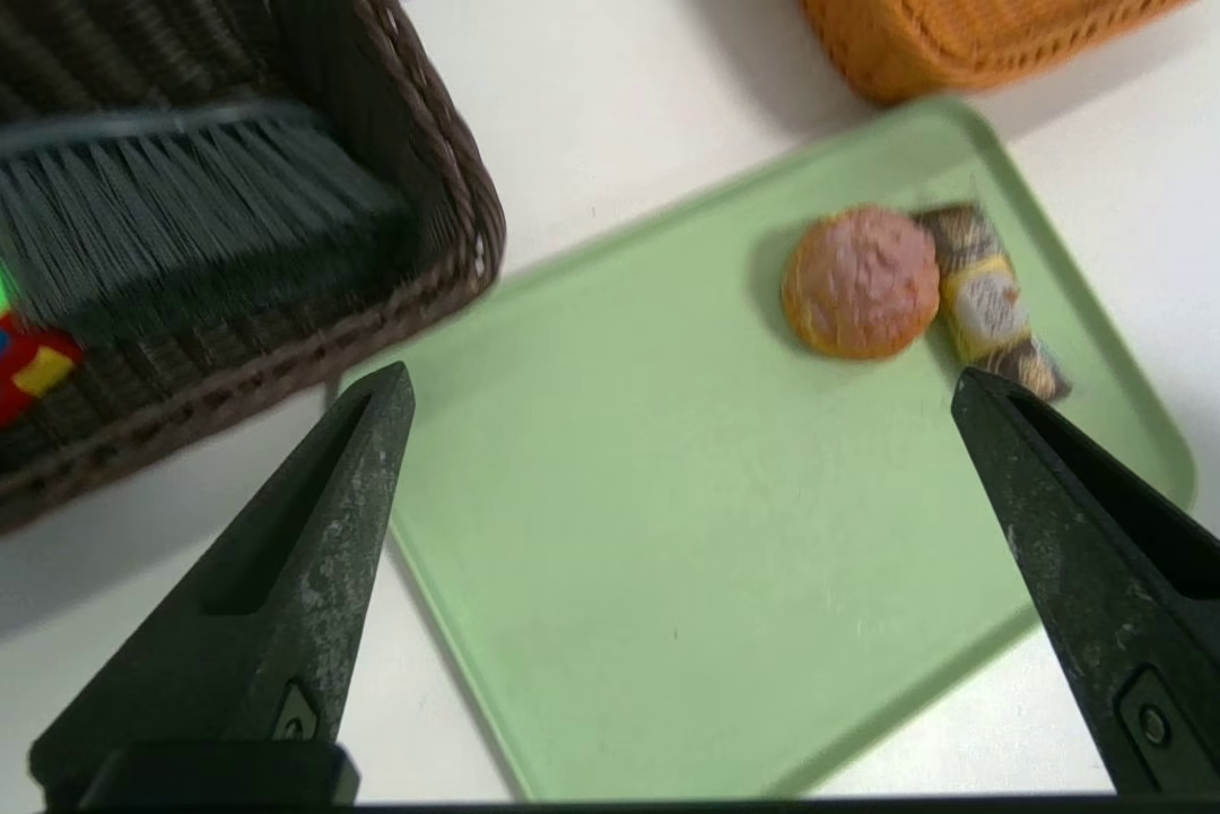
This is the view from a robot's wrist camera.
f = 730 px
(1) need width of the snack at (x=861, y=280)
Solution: approximately 7.0 centimetres
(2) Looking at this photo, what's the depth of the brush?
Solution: approximately 25.4 centimetres
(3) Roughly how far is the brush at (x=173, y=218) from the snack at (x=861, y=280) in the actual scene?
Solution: approximately 27.2 centimetres
